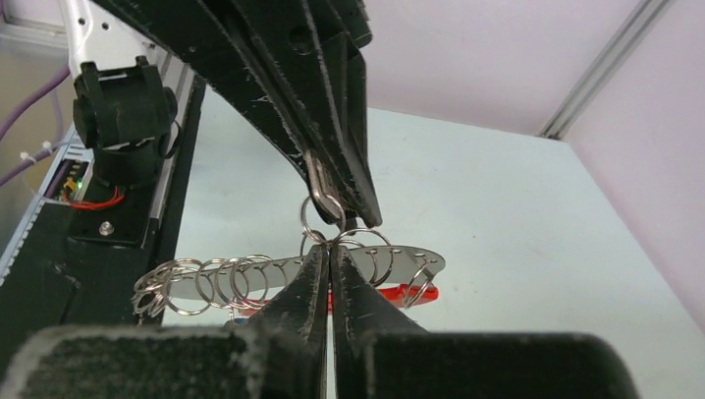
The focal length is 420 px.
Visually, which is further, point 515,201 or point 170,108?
point 515,201

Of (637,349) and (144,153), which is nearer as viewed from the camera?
(144,153)

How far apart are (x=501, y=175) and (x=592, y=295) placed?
22.8 cm

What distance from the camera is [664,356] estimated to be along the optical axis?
542 millimetres

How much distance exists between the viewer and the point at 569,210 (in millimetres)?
701

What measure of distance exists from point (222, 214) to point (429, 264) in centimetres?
38.6

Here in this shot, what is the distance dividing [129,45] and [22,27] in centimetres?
39.6

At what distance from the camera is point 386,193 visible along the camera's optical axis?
60.0 cm

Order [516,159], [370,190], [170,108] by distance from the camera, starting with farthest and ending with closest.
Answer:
[516,159] > [170,108] > [370,190]

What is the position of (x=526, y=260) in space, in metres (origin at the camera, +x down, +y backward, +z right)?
(0.085, -0.591, 0.239)

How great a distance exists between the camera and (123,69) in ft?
1.240

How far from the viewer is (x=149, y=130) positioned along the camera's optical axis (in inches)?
15.80

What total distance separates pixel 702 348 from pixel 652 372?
114 mm

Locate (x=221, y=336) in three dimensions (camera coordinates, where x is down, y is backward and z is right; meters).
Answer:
(0.011, -0.033, -0.011)

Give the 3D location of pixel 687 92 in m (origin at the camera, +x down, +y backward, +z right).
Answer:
(-0.161, -0.660, 0.506)

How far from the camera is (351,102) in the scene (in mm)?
183

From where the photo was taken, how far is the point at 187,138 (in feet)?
1.852

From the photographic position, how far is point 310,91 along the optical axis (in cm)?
14.1

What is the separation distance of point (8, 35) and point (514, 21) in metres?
0.795

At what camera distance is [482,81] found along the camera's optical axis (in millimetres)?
808

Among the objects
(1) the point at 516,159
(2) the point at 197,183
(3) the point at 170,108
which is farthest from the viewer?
(1) the point at 516,159

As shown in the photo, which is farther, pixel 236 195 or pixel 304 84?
pixel 236 195

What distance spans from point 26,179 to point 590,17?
0.870 meters
